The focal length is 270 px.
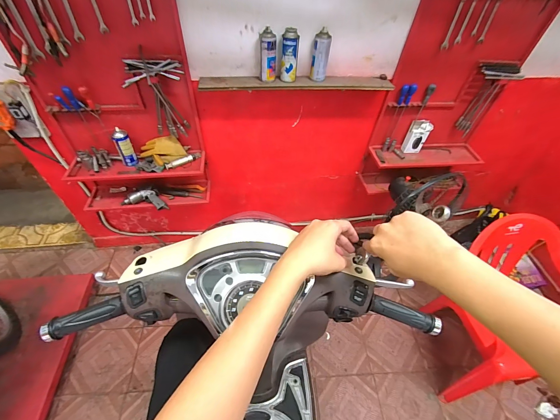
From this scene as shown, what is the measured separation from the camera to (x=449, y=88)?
1245 millimetres

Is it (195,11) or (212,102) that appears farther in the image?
(212,102)

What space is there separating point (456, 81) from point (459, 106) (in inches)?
5.72

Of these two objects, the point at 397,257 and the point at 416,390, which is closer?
the point at 397,257

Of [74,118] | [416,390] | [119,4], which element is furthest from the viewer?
[416,390]

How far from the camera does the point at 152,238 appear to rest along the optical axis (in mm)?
1798

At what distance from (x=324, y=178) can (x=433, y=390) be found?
1187mm

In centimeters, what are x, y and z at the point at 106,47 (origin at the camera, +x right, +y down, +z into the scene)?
(-60.0, -56.1, 94.8)

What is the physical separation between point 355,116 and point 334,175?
13.31 inches

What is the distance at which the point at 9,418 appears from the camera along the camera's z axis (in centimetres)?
110.4

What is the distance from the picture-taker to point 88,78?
1.007 metres

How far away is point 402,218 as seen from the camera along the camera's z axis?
37.9cm

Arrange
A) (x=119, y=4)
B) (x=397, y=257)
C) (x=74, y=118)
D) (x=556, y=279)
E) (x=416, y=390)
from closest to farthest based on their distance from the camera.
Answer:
(x=397, y=257)
(x=119, y=4)
(x=74, y=118)
(x=416, y=390)
(x=556, y=279)

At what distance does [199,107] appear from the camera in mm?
1176

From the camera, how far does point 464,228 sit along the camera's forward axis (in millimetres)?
1905

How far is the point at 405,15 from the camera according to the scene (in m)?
1.023

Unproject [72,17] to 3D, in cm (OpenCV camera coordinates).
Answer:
(-65.9, -61.1, 86.8)

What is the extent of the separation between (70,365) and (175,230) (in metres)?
0.831

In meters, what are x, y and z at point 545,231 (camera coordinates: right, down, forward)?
(1.078, 0.087, 1.113)

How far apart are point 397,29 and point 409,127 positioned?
0.474m

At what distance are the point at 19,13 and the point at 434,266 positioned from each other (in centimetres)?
129.2

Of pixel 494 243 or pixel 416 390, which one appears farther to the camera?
pixel 416 390

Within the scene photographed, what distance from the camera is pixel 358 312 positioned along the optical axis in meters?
0.460
